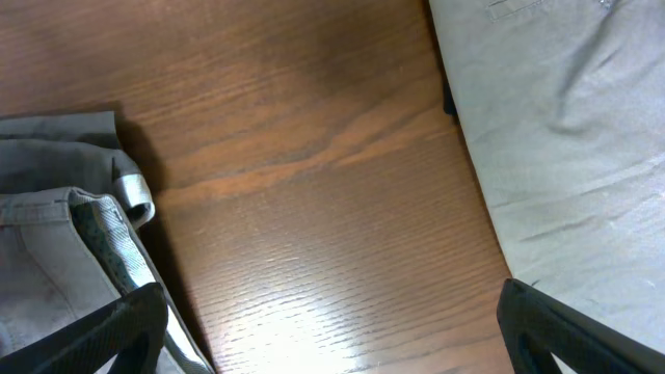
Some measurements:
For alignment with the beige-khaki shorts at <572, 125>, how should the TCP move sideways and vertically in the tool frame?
16.4 centimetres right and 1.4 centimetres up.
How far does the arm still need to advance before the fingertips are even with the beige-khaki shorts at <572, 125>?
About 15.3 centimetres, forward only.
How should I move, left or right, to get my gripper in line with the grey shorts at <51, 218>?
Left.
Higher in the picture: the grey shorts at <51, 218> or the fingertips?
The grey shorts at <51, 218> is higher in the picture.
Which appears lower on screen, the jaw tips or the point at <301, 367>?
In the frame, the point at <301, 367> appears lower than the jaw tips.
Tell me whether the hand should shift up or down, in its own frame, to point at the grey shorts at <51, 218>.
It's down in the gripper's frame.
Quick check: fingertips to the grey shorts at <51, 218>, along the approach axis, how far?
12.0 centimetres from the fingertips.
